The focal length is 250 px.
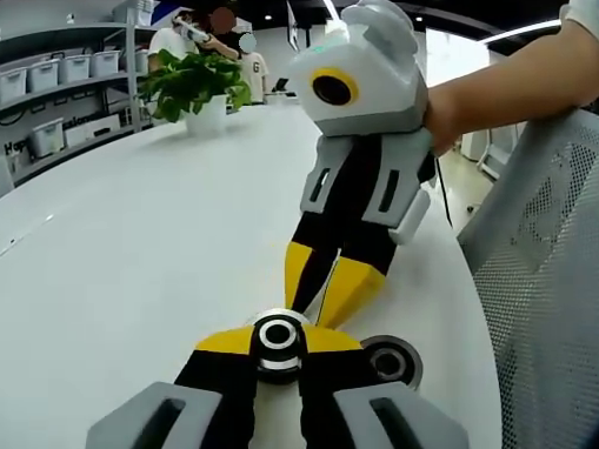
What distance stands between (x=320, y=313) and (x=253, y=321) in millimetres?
38

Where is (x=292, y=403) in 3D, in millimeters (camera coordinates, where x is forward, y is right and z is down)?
(105, -2, 94)

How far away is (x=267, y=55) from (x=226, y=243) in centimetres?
596.2

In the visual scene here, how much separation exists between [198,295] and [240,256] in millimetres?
55

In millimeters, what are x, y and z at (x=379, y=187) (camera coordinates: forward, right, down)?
(136, 46, -21)

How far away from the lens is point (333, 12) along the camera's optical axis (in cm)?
355.3

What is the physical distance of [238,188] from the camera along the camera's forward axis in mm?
341

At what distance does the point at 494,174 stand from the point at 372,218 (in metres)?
3.776

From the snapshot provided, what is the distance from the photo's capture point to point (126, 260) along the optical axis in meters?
0.196

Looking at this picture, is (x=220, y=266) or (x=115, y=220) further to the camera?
(x=115, y=220)

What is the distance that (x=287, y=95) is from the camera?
1.875 meters

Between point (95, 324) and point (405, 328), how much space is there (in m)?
0.223

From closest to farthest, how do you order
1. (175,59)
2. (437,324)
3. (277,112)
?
(437,324) < (175,59) < (277,112)

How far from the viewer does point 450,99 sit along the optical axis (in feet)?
0.536

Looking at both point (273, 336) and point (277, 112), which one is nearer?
point (273, 336)

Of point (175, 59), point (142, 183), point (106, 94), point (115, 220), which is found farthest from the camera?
point (106, 94)

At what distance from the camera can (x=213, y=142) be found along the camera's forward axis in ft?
2.017

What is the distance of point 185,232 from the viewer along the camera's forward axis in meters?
0.242

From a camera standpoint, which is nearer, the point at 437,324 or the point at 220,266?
the point at 437,324

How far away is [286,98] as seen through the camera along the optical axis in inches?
74.84

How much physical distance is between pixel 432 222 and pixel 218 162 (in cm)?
38.4

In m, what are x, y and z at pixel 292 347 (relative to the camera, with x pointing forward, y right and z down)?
(0.117, -0.003, 0.063)

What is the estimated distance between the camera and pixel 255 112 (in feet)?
4.228
